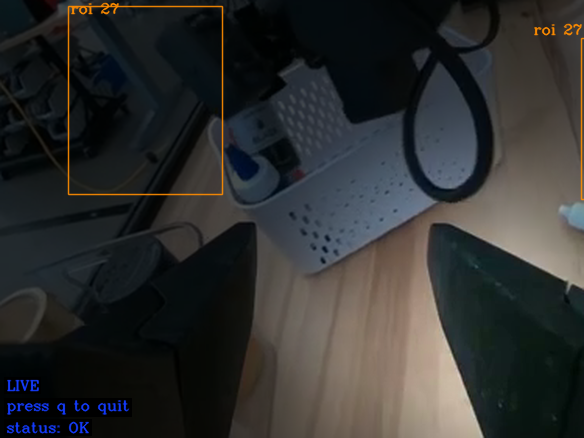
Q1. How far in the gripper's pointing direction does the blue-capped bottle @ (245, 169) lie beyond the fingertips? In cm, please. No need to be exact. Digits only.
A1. 20

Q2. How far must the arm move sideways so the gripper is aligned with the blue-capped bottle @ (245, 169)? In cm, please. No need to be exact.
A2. 4 to the left

